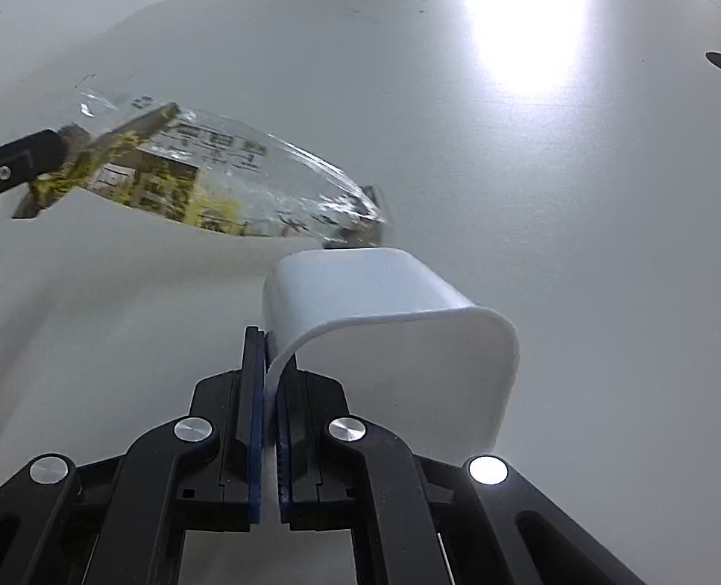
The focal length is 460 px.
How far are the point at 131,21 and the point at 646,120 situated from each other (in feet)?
3.140

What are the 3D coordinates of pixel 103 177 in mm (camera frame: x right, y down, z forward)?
(-104, -46, 163)

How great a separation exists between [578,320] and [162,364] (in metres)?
0.185

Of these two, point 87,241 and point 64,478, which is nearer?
point 64,478

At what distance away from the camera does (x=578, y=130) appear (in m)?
0.273

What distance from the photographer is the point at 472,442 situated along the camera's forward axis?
0.452 ft

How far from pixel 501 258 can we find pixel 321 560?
15.0 centimetres

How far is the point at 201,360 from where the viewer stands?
0.195 meters

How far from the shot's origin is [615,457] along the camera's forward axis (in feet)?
0.474

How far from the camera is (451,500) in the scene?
0.271 ft

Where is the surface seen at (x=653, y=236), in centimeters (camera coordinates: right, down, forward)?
(15.7, -2.3, 20.7)

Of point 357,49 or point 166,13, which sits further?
point 166,13

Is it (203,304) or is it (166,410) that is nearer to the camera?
(166,410)

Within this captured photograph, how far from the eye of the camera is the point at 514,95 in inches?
12.30

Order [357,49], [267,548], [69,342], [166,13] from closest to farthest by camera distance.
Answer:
[267,548] < [69,342] < [357,49] < [166,13]

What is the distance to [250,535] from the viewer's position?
14.3 centimetres

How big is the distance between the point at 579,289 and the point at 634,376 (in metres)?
0.050

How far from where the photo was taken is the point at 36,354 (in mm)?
202

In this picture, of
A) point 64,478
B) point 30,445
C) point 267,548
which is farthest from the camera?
point 30,445

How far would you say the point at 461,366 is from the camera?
123mm

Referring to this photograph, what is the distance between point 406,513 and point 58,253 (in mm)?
286

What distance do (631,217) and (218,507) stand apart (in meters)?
0.237

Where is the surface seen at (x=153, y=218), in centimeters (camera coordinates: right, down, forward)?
(-13.0, -4.6, 26.9)
